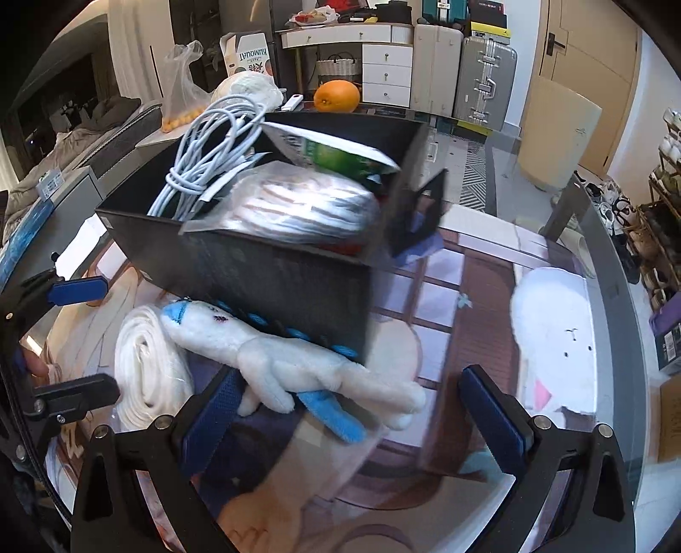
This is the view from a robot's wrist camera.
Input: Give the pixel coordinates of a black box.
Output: (273, 281)
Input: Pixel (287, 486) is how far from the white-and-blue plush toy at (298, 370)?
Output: ~5.6 cm
